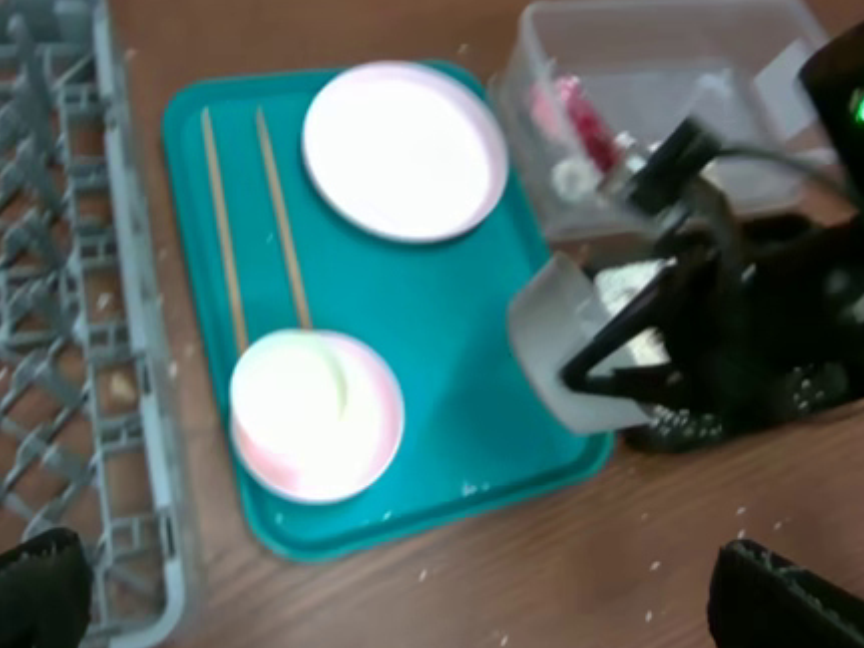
**Estimate how far the small pink bowl seen at (x=363, y=440) sits to the left or right of the gripper tips. Use a full sentence.**
The sideways correction needed to align the end effector with the small pink bowl seen at (x=363, y=440) is 3 cm left.

**Suppose you drive the end effector forward by 20 cm. Would you still come up short of the teal tray seen at (x=488, y=454)? Return a boolean.**
true

**For this image, determine the depth of the small pink bowl seen at (x=363, y=440). Use a full sentence.**
The small pink bowl seen at (x=363, y=440) sits 46 cm from the camera.

**For the teal tray seen at (x=488, y=454), what's the left/right correction for the gripper? Use a full sentence.**
The side-to-side move that centers the gripper on the teal tray seen at (x=488, y=454) is 7 cm right.

